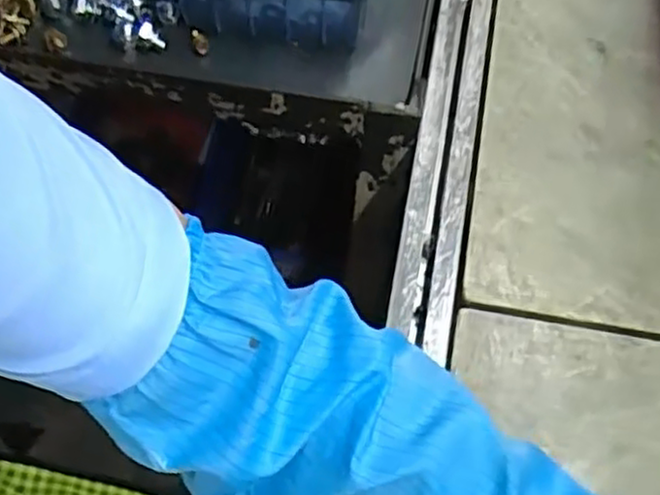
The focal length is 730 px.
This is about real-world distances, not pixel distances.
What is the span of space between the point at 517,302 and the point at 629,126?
0.160 m

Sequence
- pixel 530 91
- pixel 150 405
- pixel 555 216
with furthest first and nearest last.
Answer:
1. pixel 530 91
2. pixel 555 216
3. pixel 150 405

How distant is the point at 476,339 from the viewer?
450 mm

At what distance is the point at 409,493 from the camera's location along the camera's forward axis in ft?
0.959

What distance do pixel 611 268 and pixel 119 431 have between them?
337 mm

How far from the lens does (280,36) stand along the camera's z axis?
1.805 ft

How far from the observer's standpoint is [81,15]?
1.843 feet

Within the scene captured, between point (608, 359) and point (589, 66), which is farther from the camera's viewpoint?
point (589, 66)

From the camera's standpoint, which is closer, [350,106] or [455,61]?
[350,106]

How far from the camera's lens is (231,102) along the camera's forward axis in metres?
0.536

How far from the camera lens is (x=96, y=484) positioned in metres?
0.521

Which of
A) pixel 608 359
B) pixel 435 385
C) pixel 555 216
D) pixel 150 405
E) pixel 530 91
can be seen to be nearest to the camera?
pixel 150 405

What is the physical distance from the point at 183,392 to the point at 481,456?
0.124 meters

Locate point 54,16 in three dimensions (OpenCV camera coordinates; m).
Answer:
(-0.210, -0.174, 0.562)

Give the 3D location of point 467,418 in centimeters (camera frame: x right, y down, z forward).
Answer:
(5.7, 7.2, 30.4)

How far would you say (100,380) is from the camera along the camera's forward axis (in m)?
0.260

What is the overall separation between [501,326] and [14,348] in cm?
29.9

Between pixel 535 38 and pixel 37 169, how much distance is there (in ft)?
1.456

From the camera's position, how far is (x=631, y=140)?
524 mm

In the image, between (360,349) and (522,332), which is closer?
(360,349)

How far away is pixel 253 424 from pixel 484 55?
0.404m

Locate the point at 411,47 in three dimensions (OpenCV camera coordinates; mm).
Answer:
(61, -151, 574)

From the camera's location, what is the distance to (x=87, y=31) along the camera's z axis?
22.13 inches
